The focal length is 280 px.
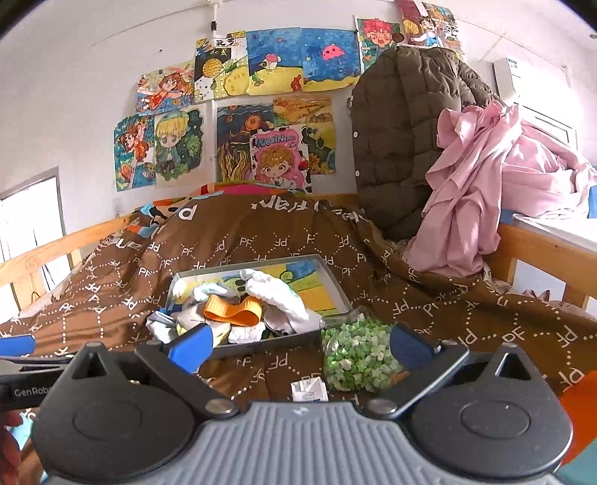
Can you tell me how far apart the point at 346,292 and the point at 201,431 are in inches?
22.74

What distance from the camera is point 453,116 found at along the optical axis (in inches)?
20.70

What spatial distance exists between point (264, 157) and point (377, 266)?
786mm

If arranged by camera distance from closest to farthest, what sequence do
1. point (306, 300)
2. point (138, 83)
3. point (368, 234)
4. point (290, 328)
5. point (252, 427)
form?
point (252, 427) → point (290, 328) → point (306, 300) → point (368, 234) → point (138, 83)

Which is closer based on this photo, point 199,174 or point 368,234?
point 368,234

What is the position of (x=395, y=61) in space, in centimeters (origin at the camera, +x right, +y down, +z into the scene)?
(30.9, -65.1, 69.8)

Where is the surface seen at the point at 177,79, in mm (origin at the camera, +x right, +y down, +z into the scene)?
(-605, -881, 1043)

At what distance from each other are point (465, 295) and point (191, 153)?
1.229 metres

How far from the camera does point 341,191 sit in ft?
4.049

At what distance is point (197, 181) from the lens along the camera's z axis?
119.6 cm

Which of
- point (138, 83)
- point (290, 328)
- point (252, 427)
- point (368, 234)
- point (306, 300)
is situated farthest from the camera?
point (138, 83)

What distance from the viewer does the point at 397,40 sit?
1.015m

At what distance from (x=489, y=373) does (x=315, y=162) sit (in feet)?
4.013

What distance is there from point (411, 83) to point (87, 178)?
1.609 meters

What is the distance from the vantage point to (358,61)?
105.3cm

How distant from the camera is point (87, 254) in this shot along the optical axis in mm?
789

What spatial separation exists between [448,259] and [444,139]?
30.6cm

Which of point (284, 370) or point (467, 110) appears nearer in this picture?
point (284, 370)

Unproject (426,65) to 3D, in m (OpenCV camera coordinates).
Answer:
(0.384, -0.596, 0.631)

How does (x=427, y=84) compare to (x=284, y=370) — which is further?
(x=427, y=84)

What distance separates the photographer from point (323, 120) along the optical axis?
1.139 m

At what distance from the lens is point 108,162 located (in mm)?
1140

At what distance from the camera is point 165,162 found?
116.3 centimetres
